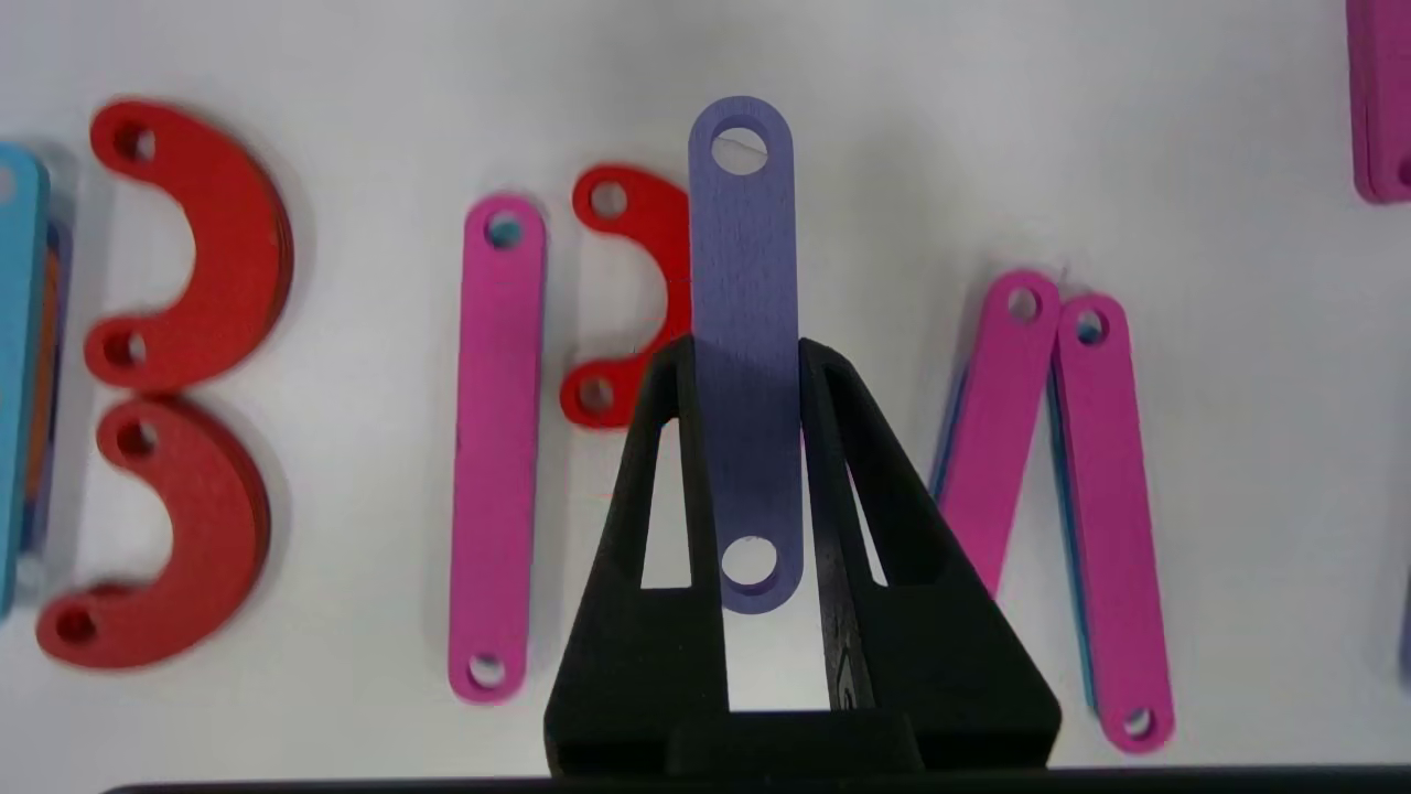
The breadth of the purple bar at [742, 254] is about 0.017 metres.
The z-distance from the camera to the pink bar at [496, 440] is 0.180 metres.
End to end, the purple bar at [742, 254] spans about 0.088 metres.
